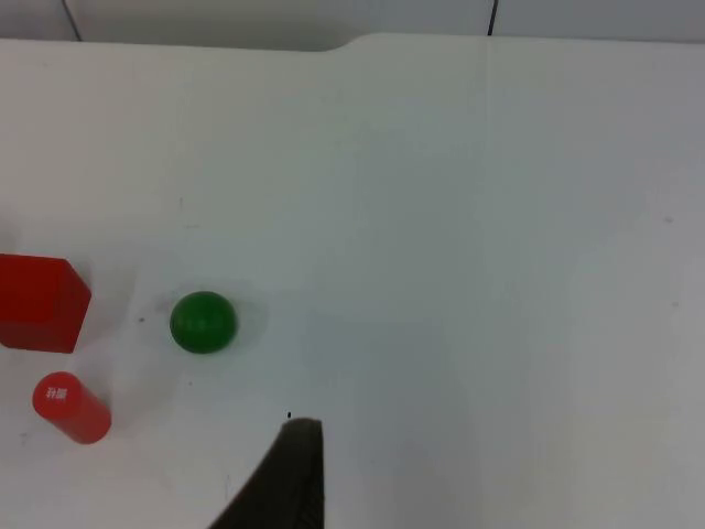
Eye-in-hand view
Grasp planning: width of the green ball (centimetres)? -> 4.4 cm
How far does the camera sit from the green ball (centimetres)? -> 44.7 cm
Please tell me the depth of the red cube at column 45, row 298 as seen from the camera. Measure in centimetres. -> 44.0 cm
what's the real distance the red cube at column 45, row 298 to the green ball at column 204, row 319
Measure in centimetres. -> 10.2 cm
